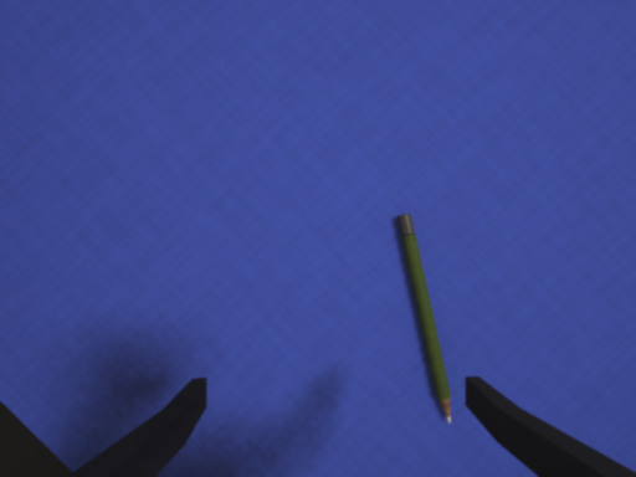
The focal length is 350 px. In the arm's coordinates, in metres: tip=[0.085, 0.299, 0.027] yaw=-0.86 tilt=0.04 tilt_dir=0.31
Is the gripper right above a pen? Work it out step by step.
Pen: at (425, 312)
Going straight down, the gripper lands at: (323, 322)
Offset right in the image ≈ 0.067 m
Offset up in the image ≈ 0.008 m
Image right, in the arm's axes = (cos(yaw), sin(yaw)) = (cos(-0.86), sin(-0.86)) = (0.652, -0.758)
Image up, in the arm's axes = (-sin(yaw), cos(yaw)) = (0.758, 0.652)
Move = offset right × image right + offset up × image up = 0.067 × (0.652, -0.758) + 0.008 × (0.758, 0.652) = (0.050, -0.046) m
New position = tip + move = (0.085, 0.299) + (0.050, -0.046) = (0.135, 0.253) m
Distance to move = √(0.050² + (-0.046)²) = 0.068 m
Lined up (within 0.02 m)? 0.068 ≥ 0.02, so no
